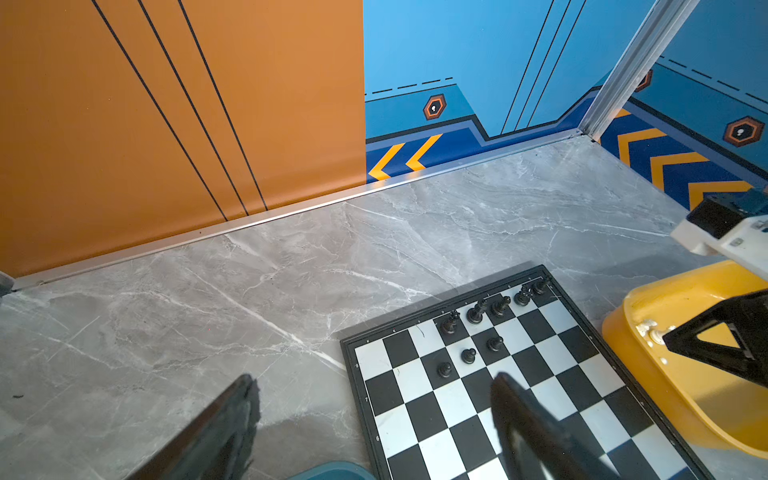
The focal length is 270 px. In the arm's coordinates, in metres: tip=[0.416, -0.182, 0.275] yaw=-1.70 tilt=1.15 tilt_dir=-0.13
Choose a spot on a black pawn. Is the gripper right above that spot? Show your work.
Black pawn: at (494, 342)
Where the gripper would land: (367, 444)
Offset right in the image ≈ 0.153 m
Offset up in the image ≈ 0.090 m
Image right, in the arm's axes = (cos(yaw), sin(yaw)) = (cos(-1.70), sin(-1.70)) = (-0.129, -0.992)
Image up, in the arm's axes = (-sin(yaw), cos(yaw)) = (0.992, -0.129)
Move = offset right · image right + offset up · image up = 0.153 · (-0.129, -0.992) + 0.090 · (0.992, -0.129) = (0.070, -0.163) m
Goal = tip + move = (0.416, -0.182) + (0.070, -0.163) = (0.486, -0.345) m
Distance to move = √(0.070² + (-0.163)²) = 0.177 m
Lined up (within 0.02 m)? 0.177 ≥ 0.02, so no
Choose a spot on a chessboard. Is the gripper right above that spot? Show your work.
Chessboard: at (425, 364)
Where the gripper would land: (367, 444)
Offset right in the image ≈ 0.068 m
Offset up in the image ≈ 0.071 m
Image right, in the arm's axes = (cos(yaw), sin(yaw)) = (cos(-1.70), sin(-1.70)) = (-0.129, -0.992)
Image up, in the arm's axes = (-sin(yaw), cos(yaw)) = (0.992, -0.129)
Move = offset right · image right + offset up · image up = 0.068 · (-0.129, -0.992) + 0.071 · (0.992, -0.129) = (0.062, -0.077) m
Goal = tip + move = (0.416, -0.182) + (0.062, -0.077) = (0.478, -0.259) m
Distance to move = √(0.062² + (-0.077)²) = 0.099 m
Lined up (within 0.02 m)? 0.099 ≥ 0.02, so no
